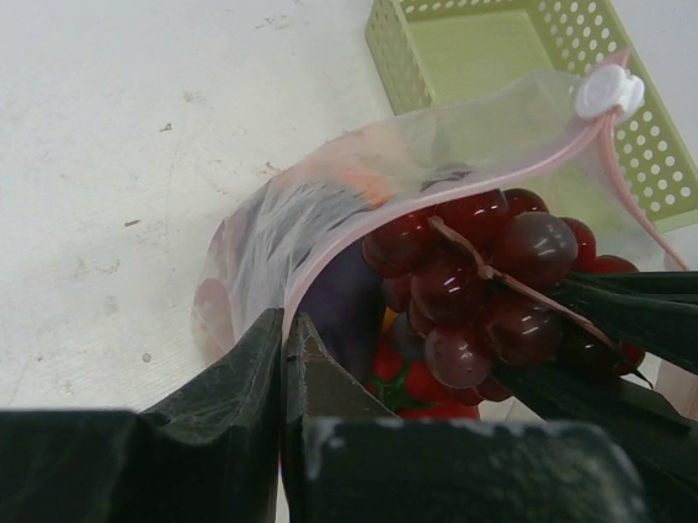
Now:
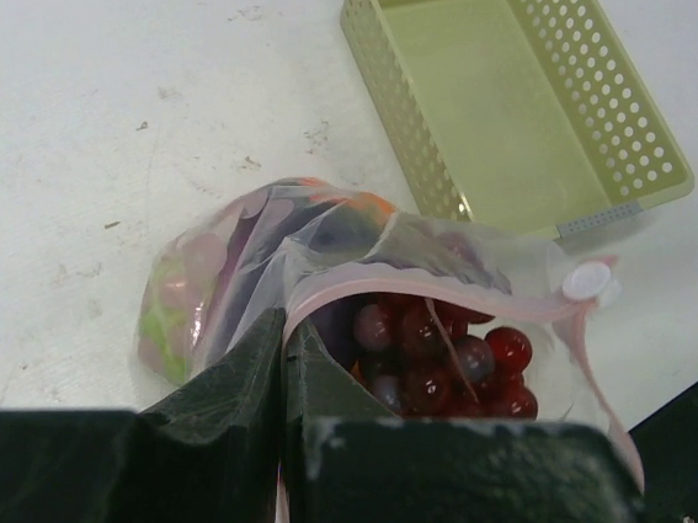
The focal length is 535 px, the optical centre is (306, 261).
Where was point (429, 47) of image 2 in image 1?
[451, 62]
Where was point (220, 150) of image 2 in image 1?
[242, 155]
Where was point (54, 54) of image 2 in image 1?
[84, 54]
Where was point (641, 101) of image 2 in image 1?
[662, 125]
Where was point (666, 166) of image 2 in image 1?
[685, 191]
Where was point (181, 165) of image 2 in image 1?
[203, 167]
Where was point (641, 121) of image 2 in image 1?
[661, 144]
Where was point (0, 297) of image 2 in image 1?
[19, 288]
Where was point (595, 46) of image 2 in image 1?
hidden
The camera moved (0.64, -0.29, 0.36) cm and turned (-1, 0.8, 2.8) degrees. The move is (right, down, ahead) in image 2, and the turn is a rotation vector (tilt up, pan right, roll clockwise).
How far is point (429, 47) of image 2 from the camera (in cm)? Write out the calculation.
Match in image 1: (451, 62)
Lens distortion: small
With the camera's turn undone = (451, 62) rotated by (1, -0.8, -2.8) degrees = (434, 45)
Disparity in x = 434 − 429 = 5 px, too small to triangulate
Estimated depth ≈ 52.9 cm
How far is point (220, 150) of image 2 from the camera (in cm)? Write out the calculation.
Match in image 1: (242, 155)
Lens distortion: small
With the camera's turn undone = (242, 155) rotated by (1, -0.8, -2.8) degrees = (229, 149)
Disparity in x = 229 − 220 = 9 px, too small to triangulate
Estimated depth ≈ 46.0 cm
